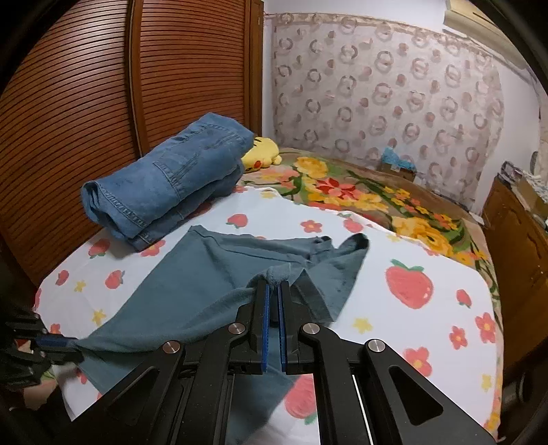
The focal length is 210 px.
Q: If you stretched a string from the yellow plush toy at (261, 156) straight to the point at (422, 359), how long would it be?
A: Approximately 104.1 centimetres.
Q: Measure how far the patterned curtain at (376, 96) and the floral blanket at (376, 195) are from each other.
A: Approximately 110.5 centimetres.
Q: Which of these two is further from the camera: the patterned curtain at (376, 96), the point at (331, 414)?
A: The patterned curtain at (376, 96).
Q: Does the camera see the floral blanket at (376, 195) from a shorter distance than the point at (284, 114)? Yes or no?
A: Yes.
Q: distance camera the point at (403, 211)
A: Approximately 88.7 centimetres.
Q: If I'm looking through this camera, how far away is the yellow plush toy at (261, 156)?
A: Approximately 103.7 centimetres.
